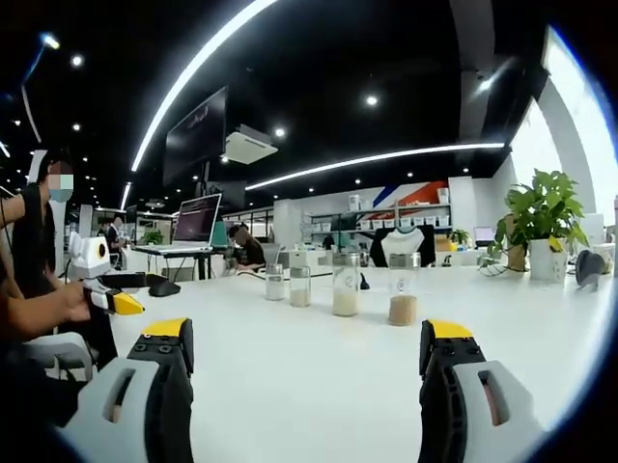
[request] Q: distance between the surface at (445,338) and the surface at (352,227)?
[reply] Approximately 3.92 metres
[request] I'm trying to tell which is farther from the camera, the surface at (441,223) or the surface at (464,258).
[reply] The surface at (441,223)
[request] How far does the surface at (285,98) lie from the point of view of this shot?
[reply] Approximately 2.56 metres
